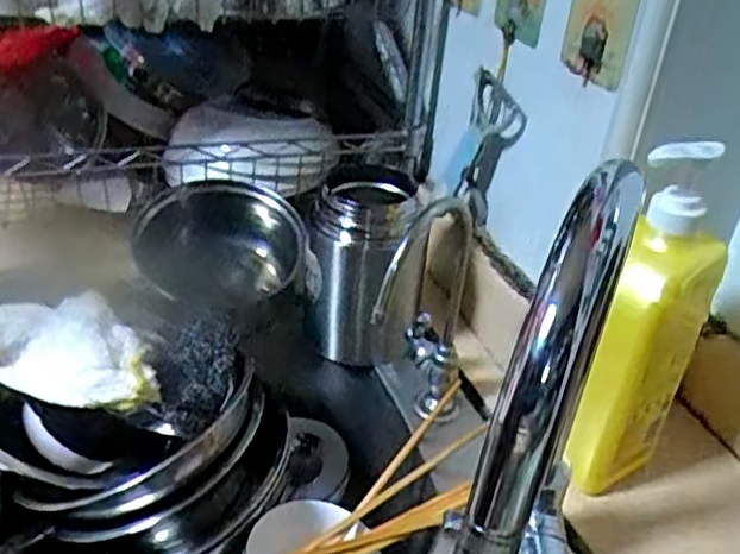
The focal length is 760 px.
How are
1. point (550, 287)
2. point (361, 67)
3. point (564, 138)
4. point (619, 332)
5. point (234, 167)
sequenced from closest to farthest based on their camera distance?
1. point (550, 287)
2. point (619, 332)
3. point (564, 138)
4. point (234, 167)
5. point (361, 67)

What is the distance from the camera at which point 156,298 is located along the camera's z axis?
0.692 metres

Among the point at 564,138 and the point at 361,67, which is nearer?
the point at 564,138

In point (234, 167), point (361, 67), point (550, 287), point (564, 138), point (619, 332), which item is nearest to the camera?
point (550, 287)

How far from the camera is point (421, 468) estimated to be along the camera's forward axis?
2.084ft

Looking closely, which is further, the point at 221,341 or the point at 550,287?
the point at 221,341

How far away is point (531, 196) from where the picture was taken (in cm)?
85.4

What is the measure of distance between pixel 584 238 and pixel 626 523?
0.347m

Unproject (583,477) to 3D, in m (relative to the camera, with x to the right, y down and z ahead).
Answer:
(0.169, 0.159, 0.605)

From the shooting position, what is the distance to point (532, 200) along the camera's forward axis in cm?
85.8

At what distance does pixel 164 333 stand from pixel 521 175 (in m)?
0.416

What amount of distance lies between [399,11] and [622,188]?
59.5 centimetres

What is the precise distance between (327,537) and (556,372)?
376 mm

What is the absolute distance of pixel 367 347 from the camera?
724mm

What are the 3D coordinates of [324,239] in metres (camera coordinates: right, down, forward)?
(-0.041, -0.033, 0.681)

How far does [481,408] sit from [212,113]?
0.434 metres

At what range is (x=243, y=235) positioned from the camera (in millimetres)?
820

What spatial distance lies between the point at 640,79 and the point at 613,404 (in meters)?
0.239

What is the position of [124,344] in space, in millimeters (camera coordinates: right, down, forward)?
(-183, 50, 571)

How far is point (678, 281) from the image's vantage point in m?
0.504

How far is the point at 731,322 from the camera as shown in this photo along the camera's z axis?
640 millimetres

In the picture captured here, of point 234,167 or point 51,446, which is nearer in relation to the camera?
point 51,446

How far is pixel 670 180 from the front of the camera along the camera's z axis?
0.505 m
